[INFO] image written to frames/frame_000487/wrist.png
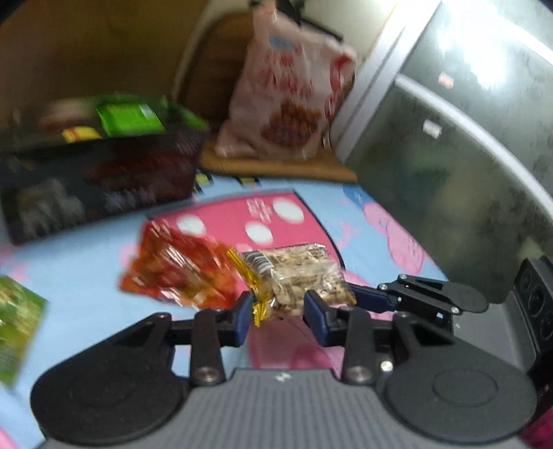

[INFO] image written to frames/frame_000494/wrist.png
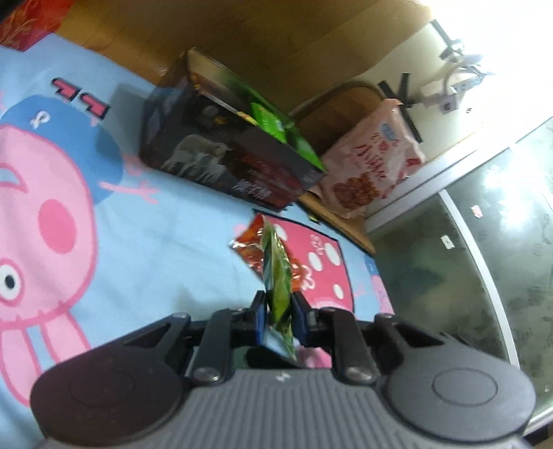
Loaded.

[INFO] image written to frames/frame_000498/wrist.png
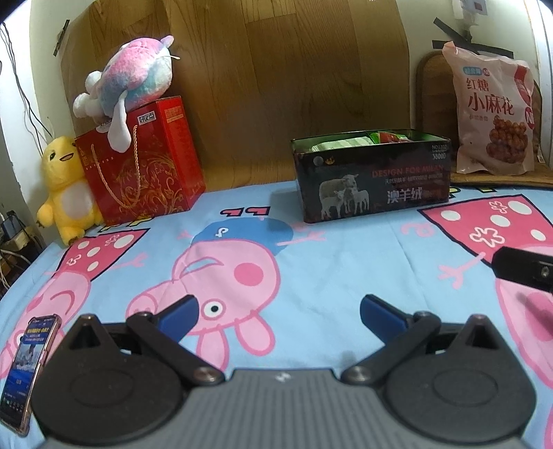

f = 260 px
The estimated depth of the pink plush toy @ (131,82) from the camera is 11 inches.
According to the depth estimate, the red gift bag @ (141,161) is 15 inches from the camera.
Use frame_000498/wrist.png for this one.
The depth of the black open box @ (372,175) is 11 inches.
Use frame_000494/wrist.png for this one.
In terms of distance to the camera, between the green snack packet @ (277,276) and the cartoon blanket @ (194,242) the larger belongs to the cartoon blanket.
